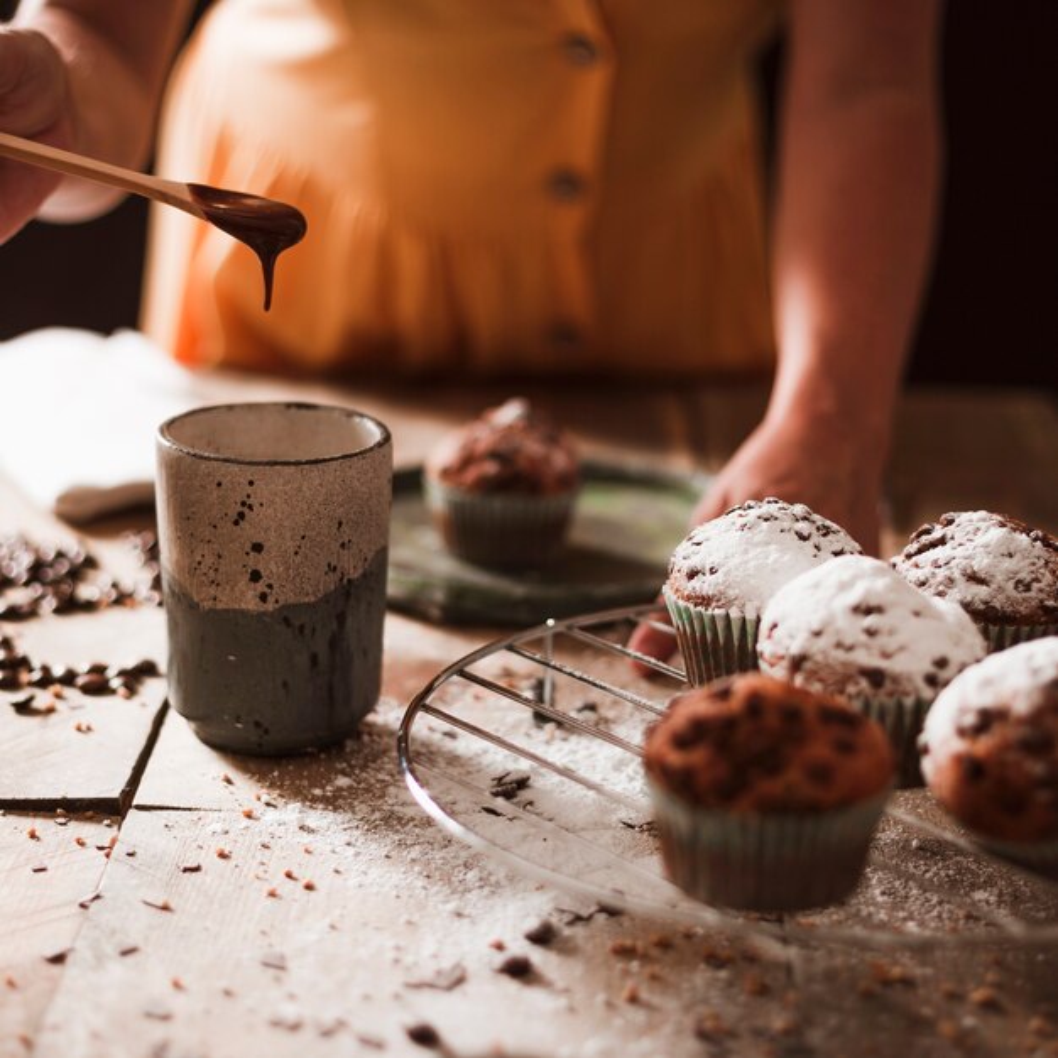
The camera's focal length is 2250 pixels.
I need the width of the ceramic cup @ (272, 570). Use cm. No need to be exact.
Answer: 7 cm
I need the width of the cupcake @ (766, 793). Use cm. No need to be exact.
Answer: 7 cm
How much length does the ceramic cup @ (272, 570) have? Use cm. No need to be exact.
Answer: 12 cm
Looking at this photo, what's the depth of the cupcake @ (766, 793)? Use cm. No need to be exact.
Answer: 61 cm
